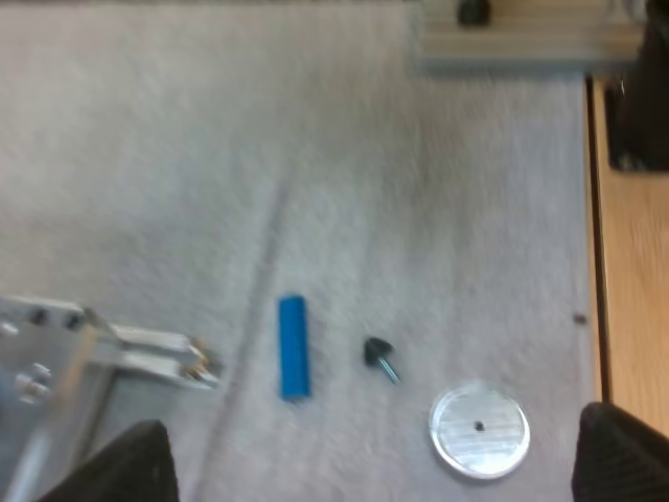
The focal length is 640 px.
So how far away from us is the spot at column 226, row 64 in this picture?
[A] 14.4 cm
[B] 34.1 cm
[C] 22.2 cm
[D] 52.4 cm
D

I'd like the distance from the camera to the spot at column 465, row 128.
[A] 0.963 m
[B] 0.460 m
B

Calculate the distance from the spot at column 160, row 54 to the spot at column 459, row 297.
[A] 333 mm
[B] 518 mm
A

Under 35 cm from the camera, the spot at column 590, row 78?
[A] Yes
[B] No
B

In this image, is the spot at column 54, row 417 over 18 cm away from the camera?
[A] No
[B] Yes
B

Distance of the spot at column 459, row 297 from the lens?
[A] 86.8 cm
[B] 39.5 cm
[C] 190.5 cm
B

